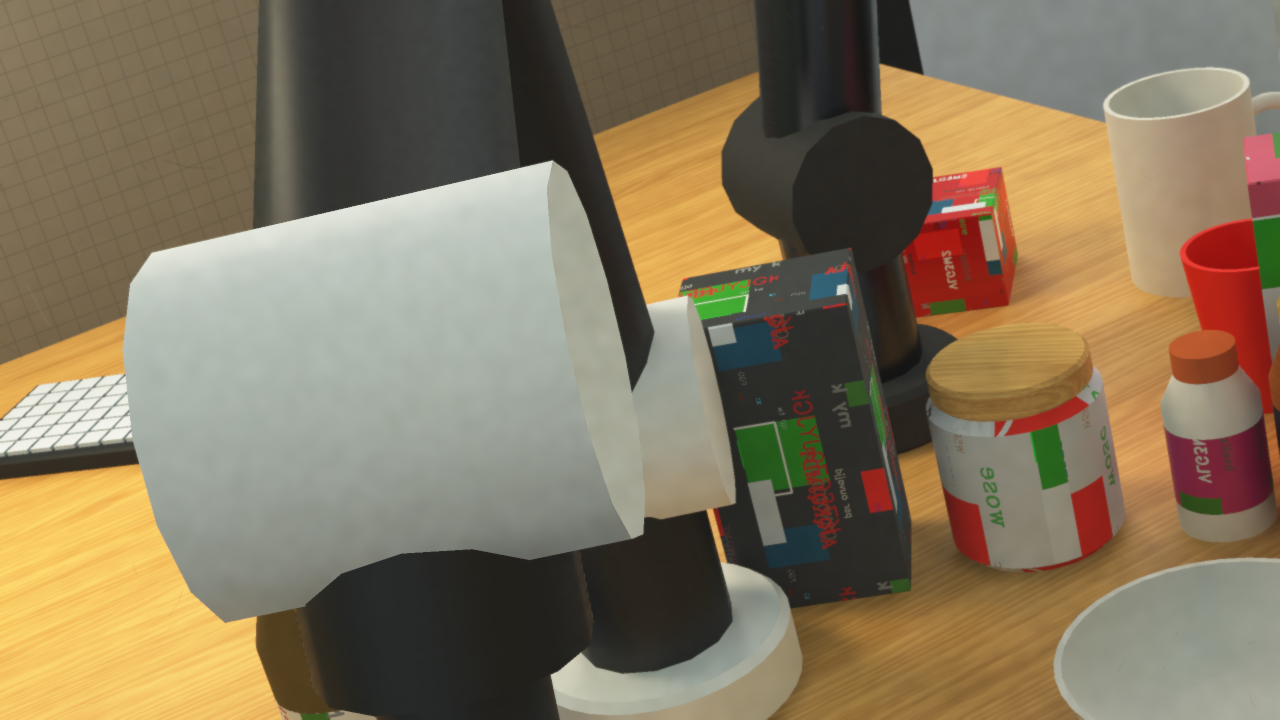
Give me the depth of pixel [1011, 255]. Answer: Roughly 1315 mm.
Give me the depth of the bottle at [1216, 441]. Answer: Roughly 952 mm.
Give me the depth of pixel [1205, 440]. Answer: Roughly 954 mm.
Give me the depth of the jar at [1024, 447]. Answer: Roughly 958 mm.
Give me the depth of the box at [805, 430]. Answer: Roughly 973 mm.
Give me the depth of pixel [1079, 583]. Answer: Roughly 973 mm.
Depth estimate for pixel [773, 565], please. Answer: Pixel [773, 565] sits about 1006 mm away.
